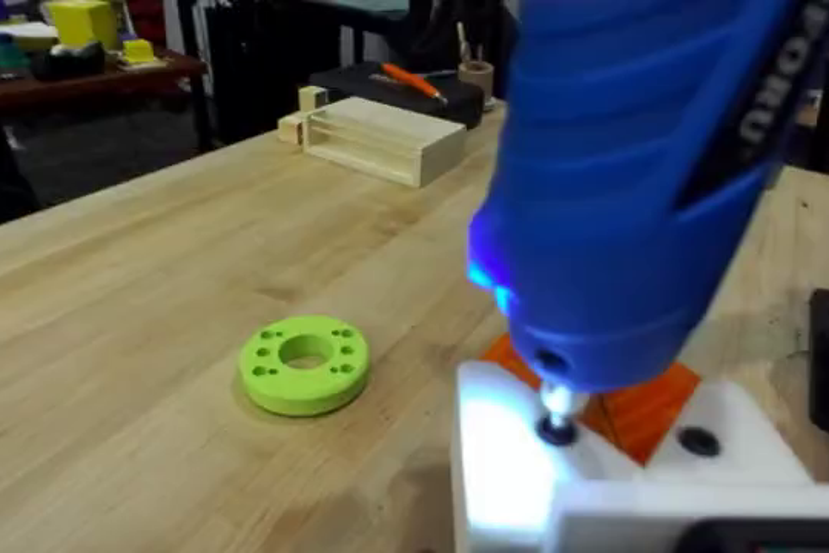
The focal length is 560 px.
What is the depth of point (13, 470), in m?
0.318
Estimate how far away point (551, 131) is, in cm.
9.6
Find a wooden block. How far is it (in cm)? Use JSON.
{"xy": [393, 143], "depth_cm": 67.7}
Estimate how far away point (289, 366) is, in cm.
40.1
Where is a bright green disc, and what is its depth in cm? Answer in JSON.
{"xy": [304, 355], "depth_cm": 40.9}
